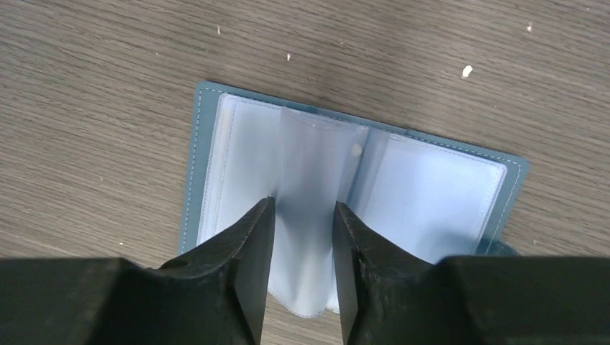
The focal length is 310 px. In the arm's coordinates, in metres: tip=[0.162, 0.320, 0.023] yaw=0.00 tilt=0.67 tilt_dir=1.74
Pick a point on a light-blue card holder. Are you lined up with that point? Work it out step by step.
Light-blue card holder: at (429, 186)
Going straight down, the gripper lands at: (300, 208)
Offset right in the image ≈ 0.060 m
Offset up in the image ≈ 0.012 m
Image right, in the arm's axes = (cos(yaw), sin(yaw)) = (cos(0.00), sin(0.00)) = (1.000, 0.000)
Image up, in the arm's axes = (-sin(yaw), cos(yaw)) = (0.000, 1.000)
Move = offset right · image right + offset up · image up = 0.060 · (1.000, 0.000) + 0.012 · (0.000, 1.000) = (0.060, 0.012) m
Goal = tip + move = (0.162, 0.320) + (0.060, 0.012) = (0.222, 0.332) m
Length of the move = √(0.060² + 0.012²) = 0.061 m
Lined up (within 0.02 m)? 0.061 ≥ 0.02, so no
